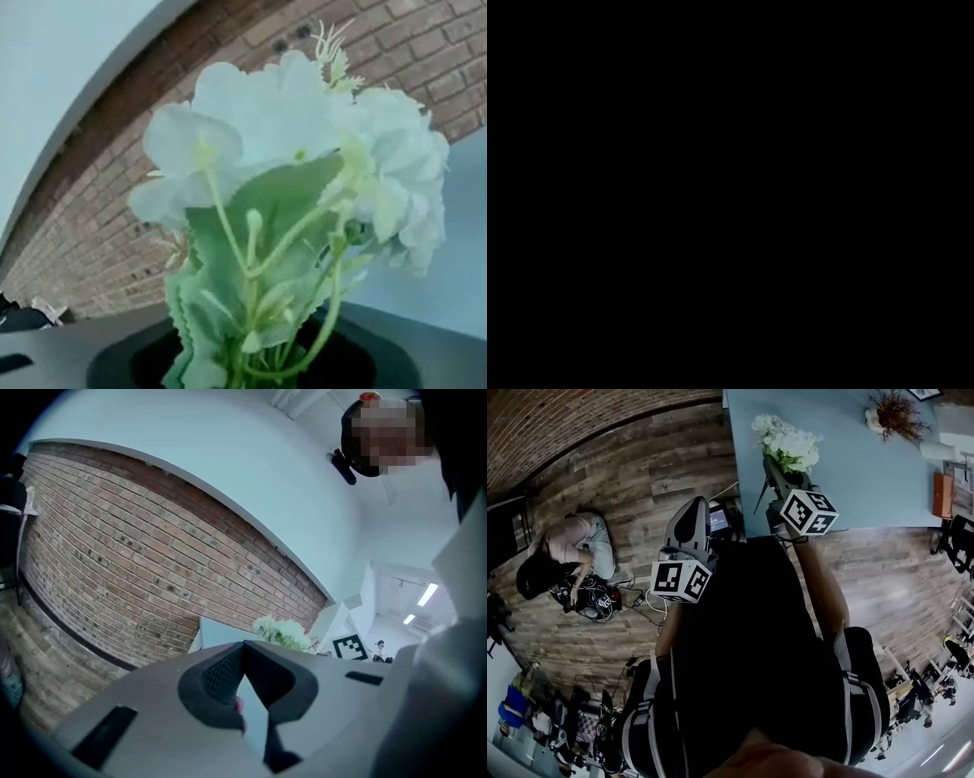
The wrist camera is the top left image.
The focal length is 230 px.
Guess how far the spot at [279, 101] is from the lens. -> 79 millimeters
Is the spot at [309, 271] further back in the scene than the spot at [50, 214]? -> no
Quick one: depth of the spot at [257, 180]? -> 72 millimeters
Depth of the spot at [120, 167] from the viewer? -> 802 millimeters
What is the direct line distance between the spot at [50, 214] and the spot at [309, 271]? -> 1461 millimeters
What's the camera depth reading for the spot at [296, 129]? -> 77 millimeters
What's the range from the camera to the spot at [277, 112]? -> 78 millimeters
